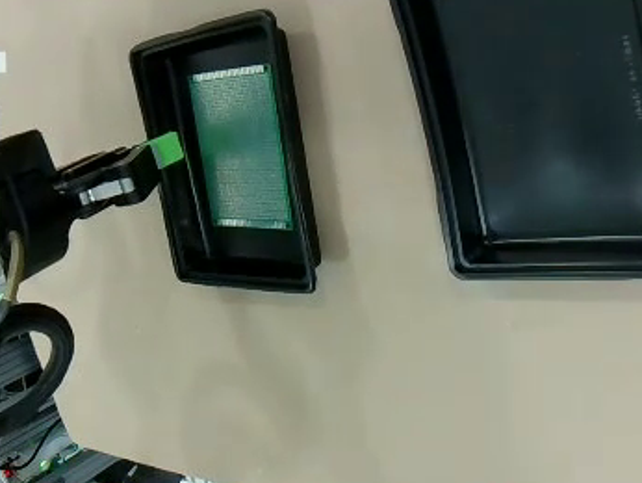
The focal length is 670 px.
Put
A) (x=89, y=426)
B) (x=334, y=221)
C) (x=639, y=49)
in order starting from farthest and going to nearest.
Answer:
1. (x=89, y=426)
2. (x=334, y=221)
3. (x=639, y=49)

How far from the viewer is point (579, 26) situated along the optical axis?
1.057 feet

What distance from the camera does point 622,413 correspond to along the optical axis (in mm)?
370

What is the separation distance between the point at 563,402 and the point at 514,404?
1.34 inches

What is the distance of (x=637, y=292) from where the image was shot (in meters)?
0.347

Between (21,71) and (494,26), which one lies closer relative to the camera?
(494,26)

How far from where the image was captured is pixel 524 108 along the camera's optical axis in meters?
0.356

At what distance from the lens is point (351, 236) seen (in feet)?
1.484

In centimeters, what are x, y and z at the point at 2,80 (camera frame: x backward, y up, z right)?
(-64.7, 18.2, -33.8)

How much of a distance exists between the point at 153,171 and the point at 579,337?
0.945ft

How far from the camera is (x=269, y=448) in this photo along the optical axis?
0.573 m

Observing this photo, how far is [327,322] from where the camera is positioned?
489mm

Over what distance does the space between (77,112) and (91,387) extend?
0.325 meters

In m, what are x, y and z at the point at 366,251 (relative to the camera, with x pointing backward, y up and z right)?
(-0.450, -0.007, 0.031)

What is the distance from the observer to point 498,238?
1.270 ft

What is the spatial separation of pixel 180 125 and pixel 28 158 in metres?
0.148

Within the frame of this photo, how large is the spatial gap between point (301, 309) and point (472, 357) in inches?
5.45

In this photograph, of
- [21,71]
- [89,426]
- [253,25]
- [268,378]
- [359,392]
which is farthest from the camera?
[89,426]

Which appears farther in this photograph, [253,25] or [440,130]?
[253,25]

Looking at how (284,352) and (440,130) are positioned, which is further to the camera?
(284,352)

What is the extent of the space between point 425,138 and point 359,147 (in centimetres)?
7.0

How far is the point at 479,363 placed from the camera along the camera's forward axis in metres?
0.423

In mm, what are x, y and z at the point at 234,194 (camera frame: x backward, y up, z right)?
(-503, 37, -65)
